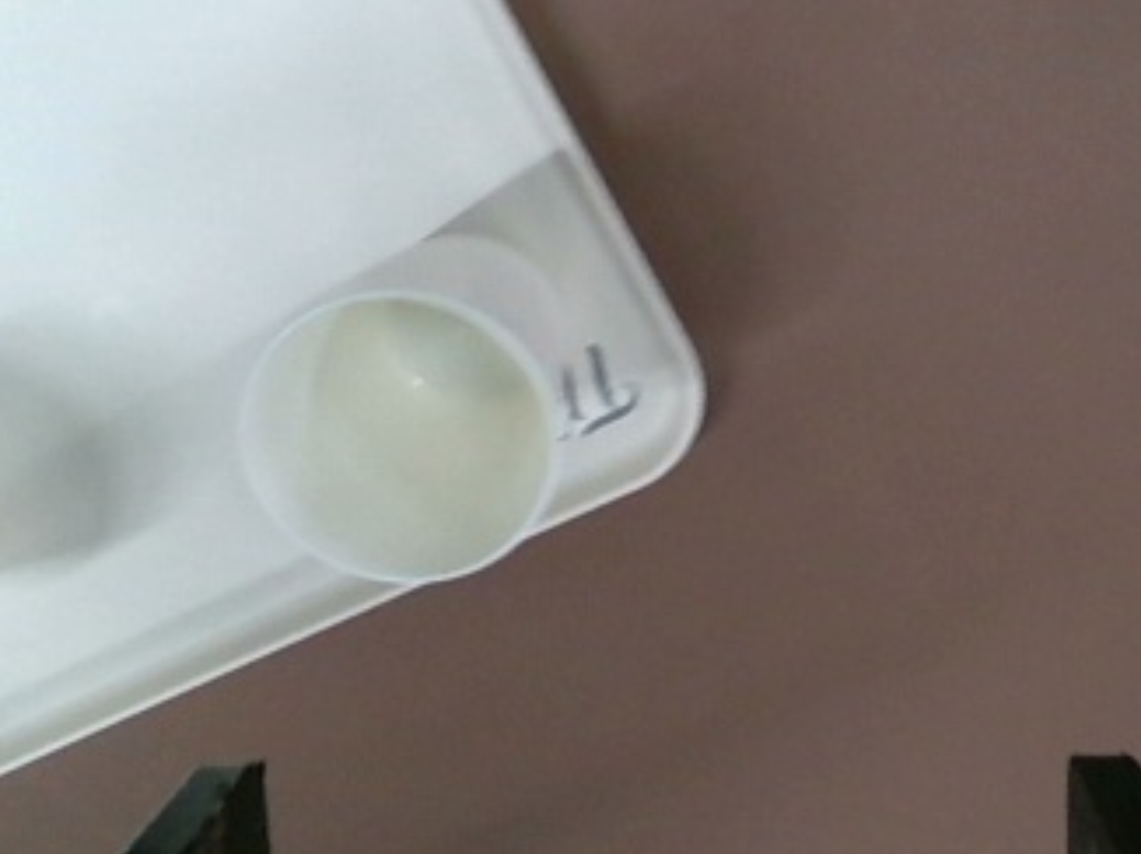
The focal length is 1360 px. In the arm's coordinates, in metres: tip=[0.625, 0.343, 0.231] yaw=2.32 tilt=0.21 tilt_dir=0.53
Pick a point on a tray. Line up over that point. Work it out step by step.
Tray: at (159, 103)
Where the gripper would land: (746, 232)
Error right in the image ≈ -0.162 m
Error up in the image ≈ 0.040 m
Image right, in the arm's axes = (cos(yaw), sin(yaw)) = (cos(2.32), sin(2.32)) = (-0.681, 0.732)
Image up, in the arm's axes = (-sin(yaw), cos(yaw)) = (-0.732, -0.681)
Move = error right * image right + error up * image up = -0.162 * (-0.681, 0.732) + 0.040 * (-0.732, -0.681) = (0.081, -0.146) m
Target = tip + move = (0.625, 0.343) + (0.081, -0.146) = (0.706, 0.197) m
Length of the move = sqrt(0.081^2 + (-0.146)^2) = 0.167 m
Already lined up (within 0.02 m)? 0.167 >= 0.02, so no
